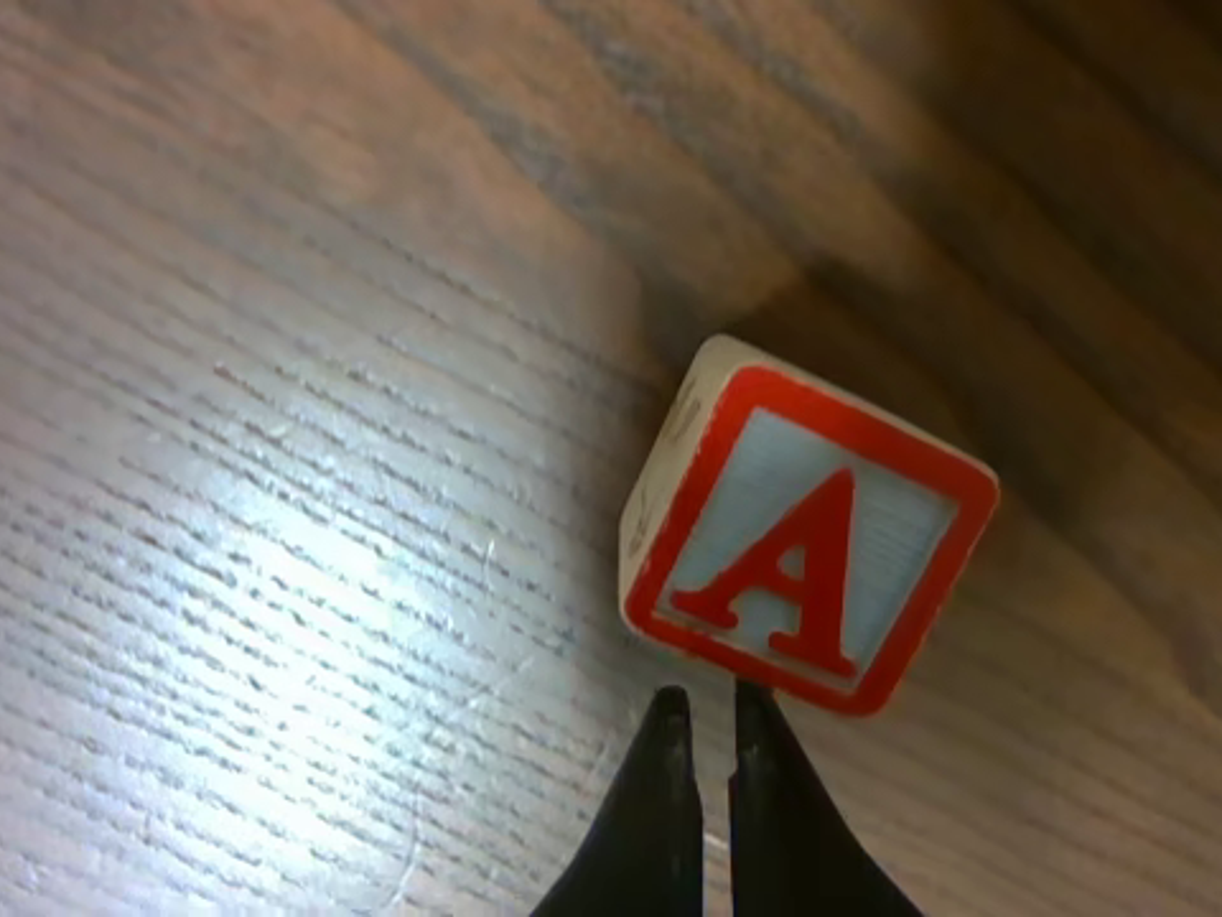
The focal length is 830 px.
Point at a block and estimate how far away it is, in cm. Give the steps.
Location: (808, 513)
Edge pixels: (730, 669), (860, 401)
Span in pixels = √((860 - 730)² + (669 - 401)²) = 298 px
Actual span ≈ 2.9 cm
Distance from the camera = focal length · actual span / span in pixels = 830 · 2.9 / 298 = 8.1 cm
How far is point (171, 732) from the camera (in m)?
0.111
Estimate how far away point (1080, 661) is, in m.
0.119
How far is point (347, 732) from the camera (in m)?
0.113
